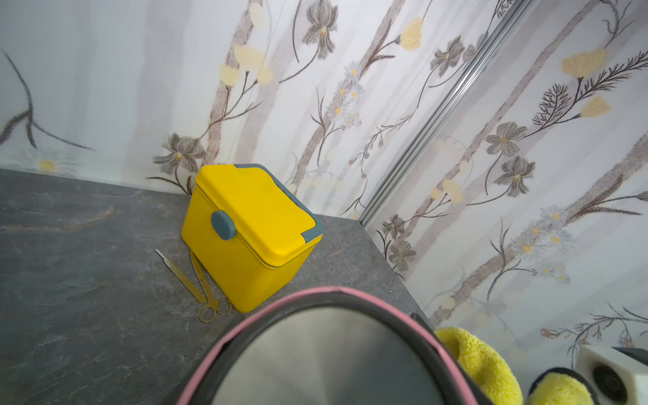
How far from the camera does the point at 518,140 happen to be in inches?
25.27

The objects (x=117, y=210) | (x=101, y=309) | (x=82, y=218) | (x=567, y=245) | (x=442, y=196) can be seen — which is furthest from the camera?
(x=442, y=196)

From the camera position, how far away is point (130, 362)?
0.871ft

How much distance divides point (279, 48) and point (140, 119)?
11.76 inches

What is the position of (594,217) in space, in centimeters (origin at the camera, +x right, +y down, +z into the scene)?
(61.9, 4.0, 52.7)

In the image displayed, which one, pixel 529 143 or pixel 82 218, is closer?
pixel 82 218

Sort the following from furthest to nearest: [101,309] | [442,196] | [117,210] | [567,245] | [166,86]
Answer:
[442,196] > [567,245] > [166,86] > [117,210] > [101,309]

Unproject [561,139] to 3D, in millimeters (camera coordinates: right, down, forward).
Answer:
(596, -145, 582)

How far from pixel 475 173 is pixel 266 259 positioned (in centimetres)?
68.5

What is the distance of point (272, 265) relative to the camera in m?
0.33

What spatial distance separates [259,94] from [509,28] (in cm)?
76.6

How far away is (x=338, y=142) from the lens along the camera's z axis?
68.2cm

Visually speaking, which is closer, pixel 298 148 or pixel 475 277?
pixel 298 148

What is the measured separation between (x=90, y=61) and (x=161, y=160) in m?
0.18

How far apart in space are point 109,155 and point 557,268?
1.02 meters

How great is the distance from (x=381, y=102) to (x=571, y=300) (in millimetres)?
666

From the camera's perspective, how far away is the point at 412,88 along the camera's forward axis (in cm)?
69.2

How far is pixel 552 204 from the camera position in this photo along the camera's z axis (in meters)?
0.58

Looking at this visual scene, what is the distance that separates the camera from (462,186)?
28.74 inches

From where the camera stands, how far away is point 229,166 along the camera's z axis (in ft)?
1.36

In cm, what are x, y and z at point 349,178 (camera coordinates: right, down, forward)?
(7.1, -7.1, 79.6)

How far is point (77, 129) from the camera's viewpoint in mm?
389

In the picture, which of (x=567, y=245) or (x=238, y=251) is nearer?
(x=238, y=251)
